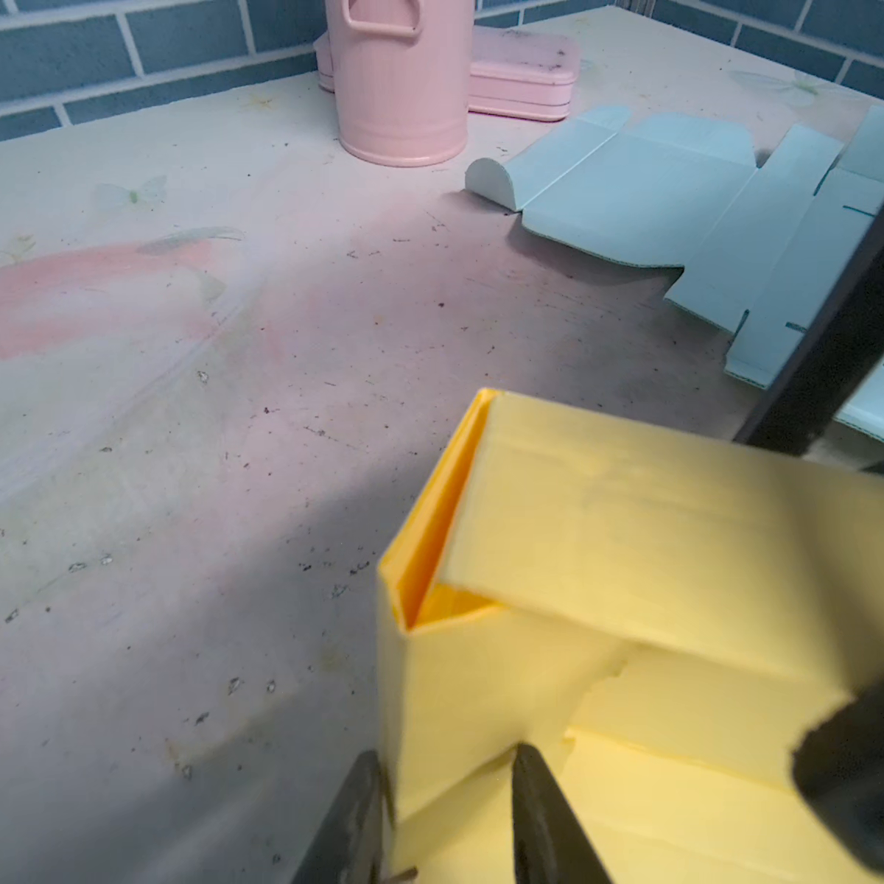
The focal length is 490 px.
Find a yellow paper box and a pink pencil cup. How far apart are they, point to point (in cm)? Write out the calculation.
Yellow paper box: pixel (574, 507), depth ≈ 6.9 cm
Pink pencil cup: pixel (401, 44), depth ≈ 28.5 cm
Offset across the image ≈ 24.2 cm
Depth offset = 28.5 − 6.9 = 21.6 cm
Distance = √(offset across the image² + depth offset²) = √(24.2² + 21.6²) = 32.4 cm
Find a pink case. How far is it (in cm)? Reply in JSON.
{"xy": [524, 71], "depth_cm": 36.4}
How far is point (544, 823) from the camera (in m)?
0.072
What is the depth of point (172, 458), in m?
0.195
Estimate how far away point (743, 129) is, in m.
0.361
